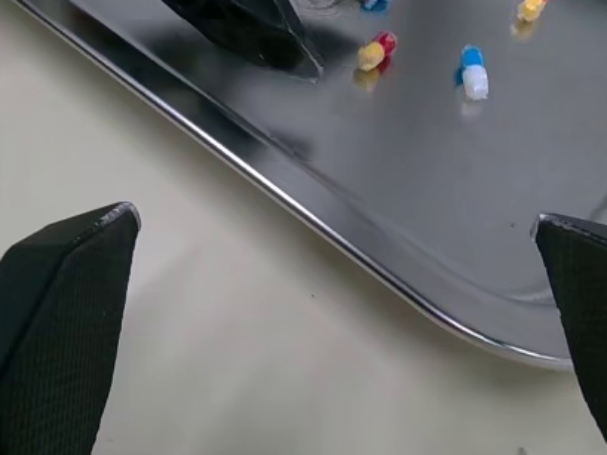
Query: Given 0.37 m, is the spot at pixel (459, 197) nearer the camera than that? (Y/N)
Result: Y
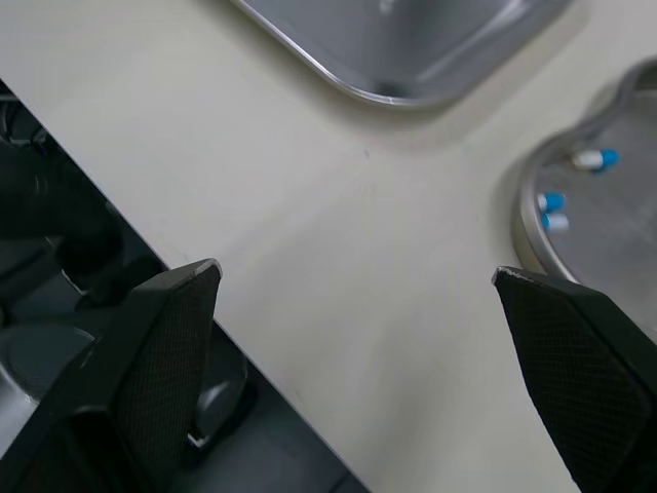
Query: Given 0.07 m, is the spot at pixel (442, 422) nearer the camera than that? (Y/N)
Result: N
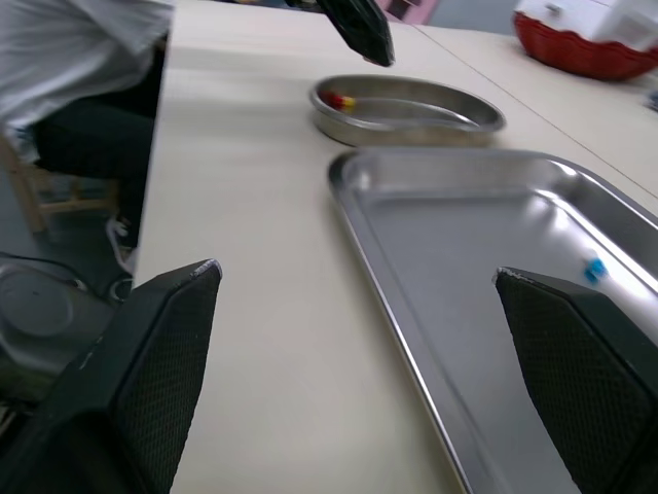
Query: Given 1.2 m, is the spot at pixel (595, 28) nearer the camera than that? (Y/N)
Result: Y
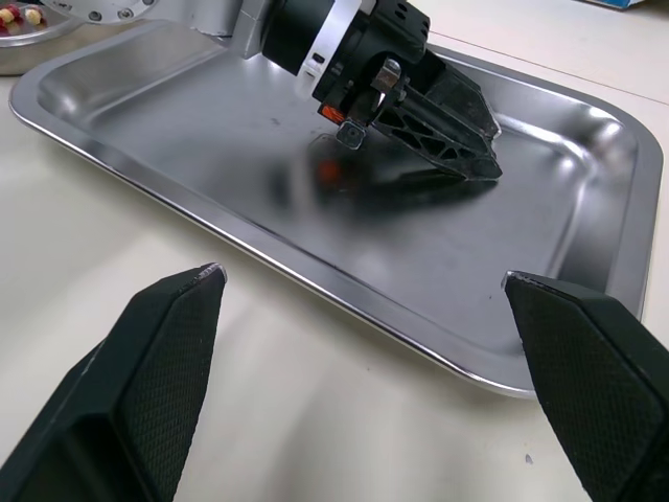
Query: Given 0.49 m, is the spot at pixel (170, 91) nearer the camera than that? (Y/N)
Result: Y
